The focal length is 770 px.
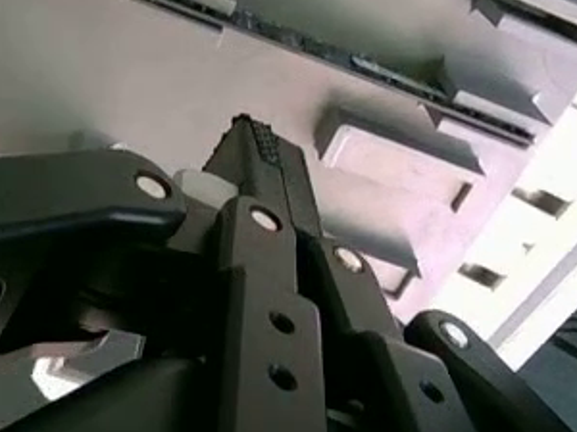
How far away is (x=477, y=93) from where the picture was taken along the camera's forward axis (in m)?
0.248

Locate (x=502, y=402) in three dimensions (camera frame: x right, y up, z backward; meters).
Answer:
(0.031, -0.027, -0.114)

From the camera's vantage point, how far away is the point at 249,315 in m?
0.094

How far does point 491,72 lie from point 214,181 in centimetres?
15.5

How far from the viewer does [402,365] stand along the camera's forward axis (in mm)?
101

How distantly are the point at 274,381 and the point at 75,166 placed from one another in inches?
1.77

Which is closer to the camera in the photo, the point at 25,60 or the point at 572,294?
the point at 25,60

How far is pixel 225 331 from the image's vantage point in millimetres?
91

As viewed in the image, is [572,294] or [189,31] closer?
[189,31]

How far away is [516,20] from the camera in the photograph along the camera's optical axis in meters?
0.232

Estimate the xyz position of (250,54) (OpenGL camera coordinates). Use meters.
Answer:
(-0.013, 0.055, -0.259)

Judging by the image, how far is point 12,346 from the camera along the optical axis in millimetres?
105

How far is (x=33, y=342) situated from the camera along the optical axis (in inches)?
4.26

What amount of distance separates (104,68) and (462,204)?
0.444 feet

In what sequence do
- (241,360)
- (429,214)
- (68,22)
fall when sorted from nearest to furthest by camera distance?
(241,360)
(68,22)
(429,214)

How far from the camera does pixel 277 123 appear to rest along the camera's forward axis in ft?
0.896

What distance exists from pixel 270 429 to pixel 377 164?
7.89 inches

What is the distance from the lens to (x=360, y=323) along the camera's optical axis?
0.374 feet

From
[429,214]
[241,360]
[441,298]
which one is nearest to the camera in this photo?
[241,360]

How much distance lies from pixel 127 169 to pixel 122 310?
22 mm

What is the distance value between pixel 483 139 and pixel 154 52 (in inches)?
4.41

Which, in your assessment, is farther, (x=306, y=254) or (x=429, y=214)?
(x=429, y=214)

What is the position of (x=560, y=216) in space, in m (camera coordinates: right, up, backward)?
(0.104, 0.000, -0.308)
